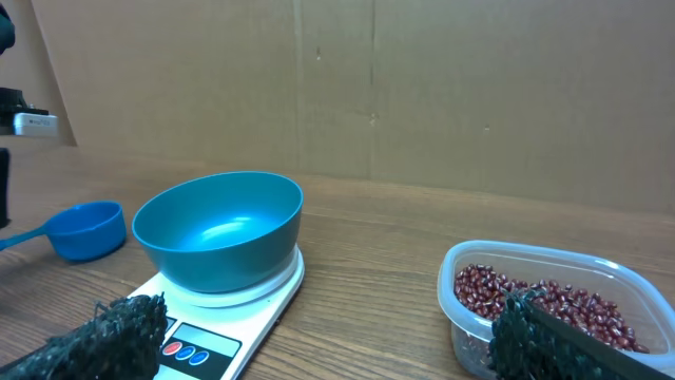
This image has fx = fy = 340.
farther object (the cardboard wall at [423, 86] | the bowl at [216, 228]):
the cardboard wall
distance the cardboard wall at [423, 86] to the bowl at [216, 228]:
39.4 cm
farther from lens, the spot at pixel [92, 204] or the spot at pixel [219, 254]:
the spot at pixel [92, 204]
the spot at pixel [623, 107] camera range:
48.4 cm
